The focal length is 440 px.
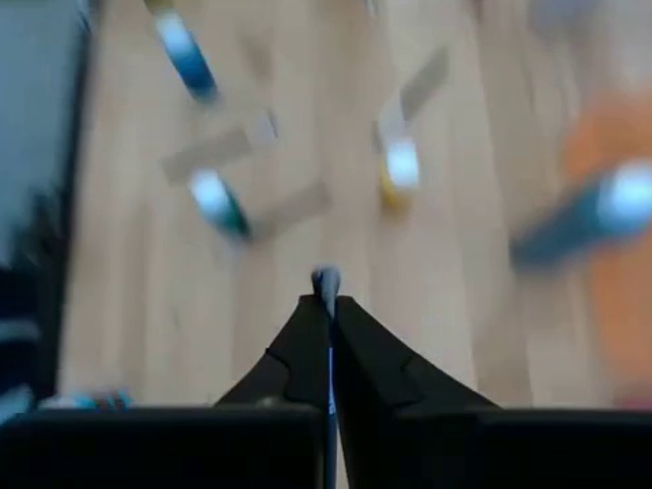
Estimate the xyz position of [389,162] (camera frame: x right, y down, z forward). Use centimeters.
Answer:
(5.2, -7.0, 37.9)

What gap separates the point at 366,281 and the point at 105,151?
345mm

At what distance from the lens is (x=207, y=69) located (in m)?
0.483

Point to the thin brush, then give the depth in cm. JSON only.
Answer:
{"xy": [326, 290], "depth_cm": 10.5}

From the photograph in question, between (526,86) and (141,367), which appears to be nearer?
(141,367)

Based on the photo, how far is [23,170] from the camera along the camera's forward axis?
141.9cm

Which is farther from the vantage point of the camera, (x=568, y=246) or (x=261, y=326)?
(x=261, y=326)

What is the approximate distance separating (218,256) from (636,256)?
0.414 m

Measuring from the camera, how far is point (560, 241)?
0.362 m

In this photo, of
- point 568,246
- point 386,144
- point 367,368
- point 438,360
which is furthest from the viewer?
point 386,144

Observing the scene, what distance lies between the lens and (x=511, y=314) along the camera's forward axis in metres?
0.440

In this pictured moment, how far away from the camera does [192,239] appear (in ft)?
1.556

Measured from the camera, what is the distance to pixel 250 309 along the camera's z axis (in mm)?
452

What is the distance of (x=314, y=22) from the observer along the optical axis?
0.539m

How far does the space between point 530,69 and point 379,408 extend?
1.768ft

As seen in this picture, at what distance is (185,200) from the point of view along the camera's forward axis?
1.596ft

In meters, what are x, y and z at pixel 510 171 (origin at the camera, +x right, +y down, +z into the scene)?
(0.191, -0.076, 0.477)

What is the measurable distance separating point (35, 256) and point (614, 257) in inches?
22.69
